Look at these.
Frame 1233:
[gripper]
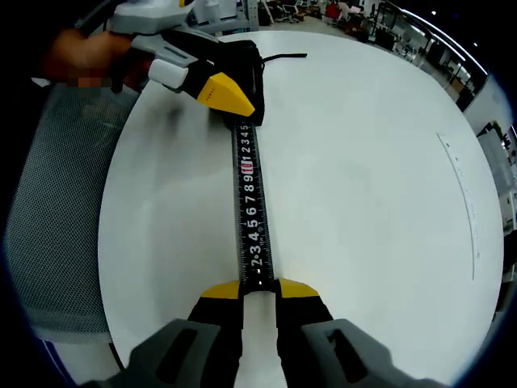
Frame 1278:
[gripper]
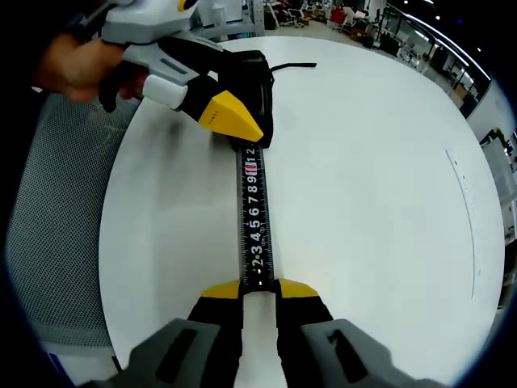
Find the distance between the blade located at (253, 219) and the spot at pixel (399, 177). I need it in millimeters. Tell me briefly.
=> I'd say 175 millimeters.
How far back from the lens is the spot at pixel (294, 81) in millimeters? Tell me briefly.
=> It's about 212 millimeters away.
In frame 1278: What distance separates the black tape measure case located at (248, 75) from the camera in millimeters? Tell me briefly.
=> 107 millimeters.
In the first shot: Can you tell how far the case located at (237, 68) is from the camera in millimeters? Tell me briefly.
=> The case located at (237, 68) sits about 116 millimeters away.
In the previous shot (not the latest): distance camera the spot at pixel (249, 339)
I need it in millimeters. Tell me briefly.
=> 106 millimeters.
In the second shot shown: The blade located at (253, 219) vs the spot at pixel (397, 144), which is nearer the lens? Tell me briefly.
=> It looks like the blade located at (253, 219) is nearer.
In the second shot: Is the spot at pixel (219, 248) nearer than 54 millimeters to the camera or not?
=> no
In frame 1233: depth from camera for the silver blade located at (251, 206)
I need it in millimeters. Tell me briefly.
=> The depth is 128 millimeters.
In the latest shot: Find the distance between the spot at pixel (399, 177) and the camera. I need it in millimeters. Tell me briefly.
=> Close to 149 millimeters.
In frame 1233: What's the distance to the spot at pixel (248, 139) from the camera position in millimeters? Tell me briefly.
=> I'd say 151 millimeters.
